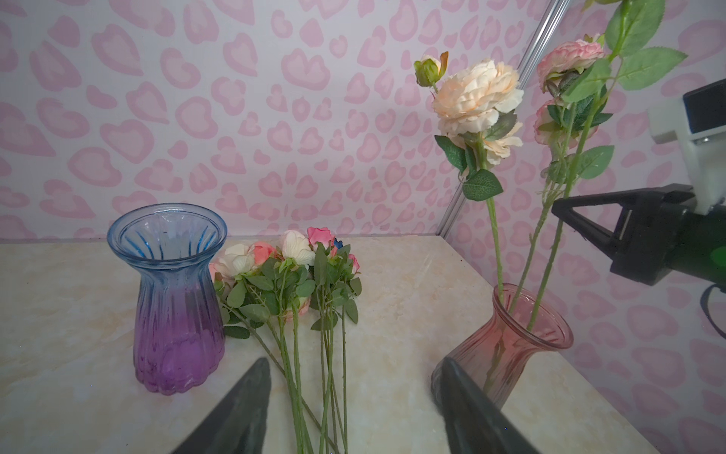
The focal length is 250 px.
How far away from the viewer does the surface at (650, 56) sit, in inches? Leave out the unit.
9.9
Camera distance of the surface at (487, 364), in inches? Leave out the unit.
14.2
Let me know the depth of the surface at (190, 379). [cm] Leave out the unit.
33.0
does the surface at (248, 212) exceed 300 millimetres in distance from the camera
yes
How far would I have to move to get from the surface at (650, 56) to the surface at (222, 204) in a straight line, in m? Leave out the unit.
0.700
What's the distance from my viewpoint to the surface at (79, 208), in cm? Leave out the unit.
48.4
